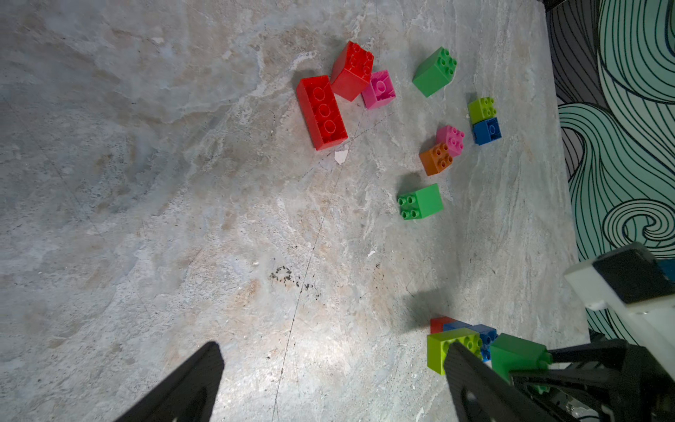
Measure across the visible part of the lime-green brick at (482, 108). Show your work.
Real size ≈ 3.9 cm
Edges: (469, 114), (493, 105)
Size in pixels = √((493 − 469)² + (114 − 105)²) = 26 px
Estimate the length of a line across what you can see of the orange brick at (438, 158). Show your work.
Real size ≈ 3.8 cm
Edges: (423, 164), (449, 154)
Size in pixels = √((449 − 423)² + (164 − 154)²) = 28 px
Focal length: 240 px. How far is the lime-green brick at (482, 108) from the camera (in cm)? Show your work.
Depth = focal length × real size ÷ size in pixels = 240 × 3.9 ÷ 26 = 36.0 cm
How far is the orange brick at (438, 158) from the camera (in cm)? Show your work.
Depth = focal length × real size ÷ size in pixels = 240 × 3.8 ÷ 28 = 32.6 cm
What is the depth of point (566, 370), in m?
0.200
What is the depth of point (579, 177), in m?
0.541
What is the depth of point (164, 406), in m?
0.064
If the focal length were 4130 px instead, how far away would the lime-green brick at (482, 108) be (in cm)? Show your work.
Depth = focal length × real size ÷ size in pixels = 4130 × 3.9 ÷ 26 = 619.5 cm
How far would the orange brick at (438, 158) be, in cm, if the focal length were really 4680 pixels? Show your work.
Depth = focal length × real size ÷ size in pixels = 4680 × 3.8 ÷ 28 = 635.1 cm
